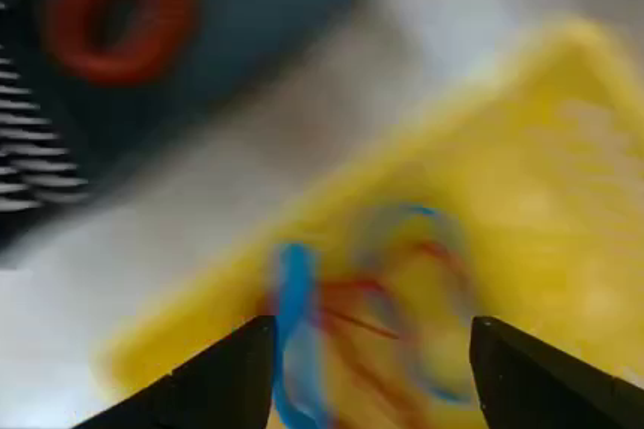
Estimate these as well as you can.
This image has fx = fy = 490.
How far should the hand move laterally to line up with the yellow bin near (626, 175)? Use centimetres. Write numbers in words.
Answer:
nine centimetres right
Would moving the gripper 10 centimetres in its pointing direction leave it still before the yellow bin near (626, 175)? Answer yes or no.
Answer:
no
